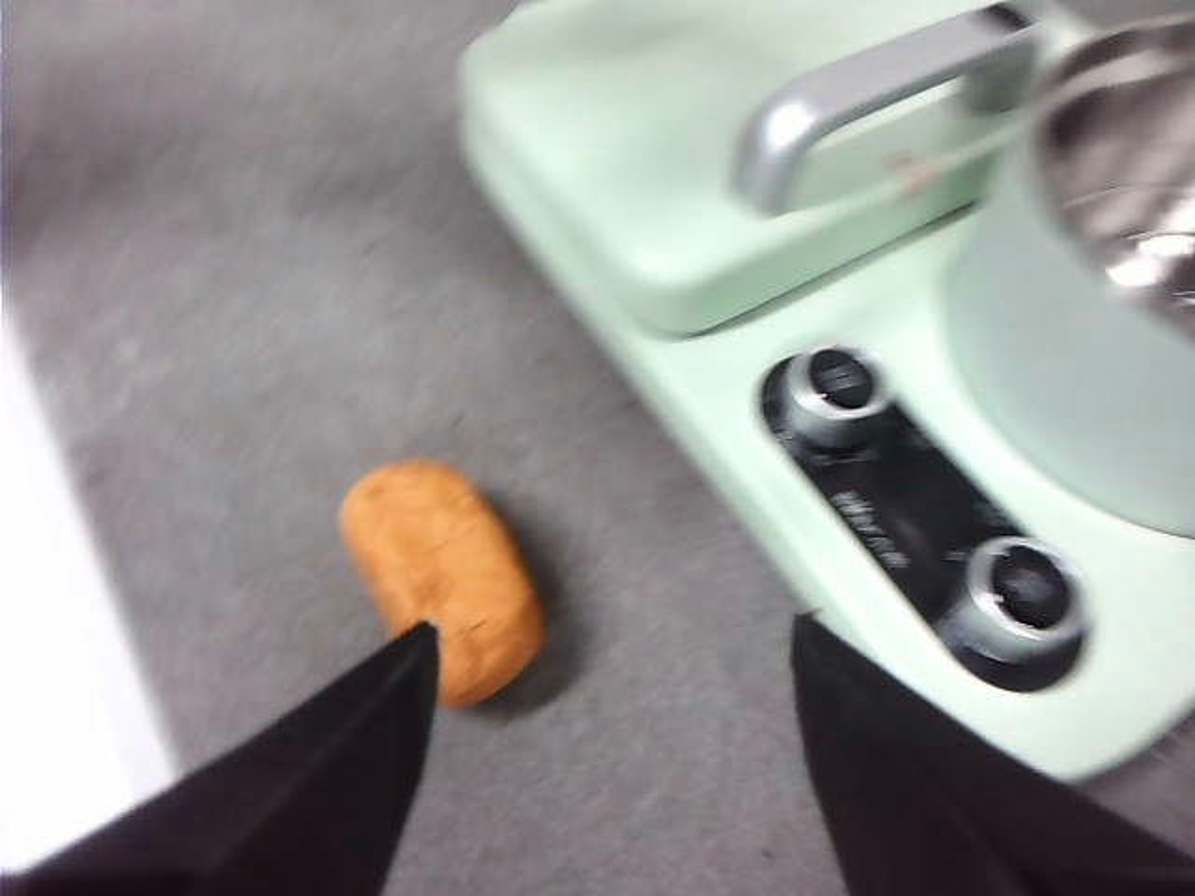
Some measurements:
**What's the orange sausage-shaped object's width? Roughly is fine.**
Approx. 0.05 m.

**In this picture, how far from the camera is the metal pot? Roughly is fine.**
Approx. 0.25 m.

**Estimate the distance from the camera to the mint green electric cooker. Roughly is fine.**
Approx. 0.30 m.

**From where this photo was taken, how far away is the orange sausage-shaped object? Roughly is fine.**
Approx. 0.28 m.

